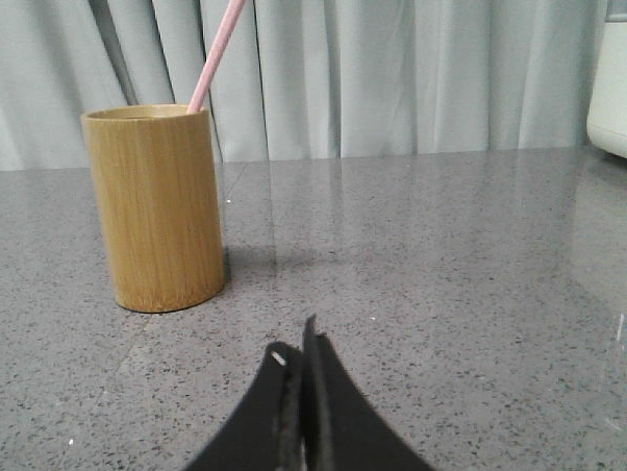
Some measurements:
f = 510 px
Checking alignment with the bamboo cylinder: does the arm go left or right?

left

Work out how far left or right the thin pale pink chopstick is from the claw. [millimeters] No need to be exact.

51 to the left

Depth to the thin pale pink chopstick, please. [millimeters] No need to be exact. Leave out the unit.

320

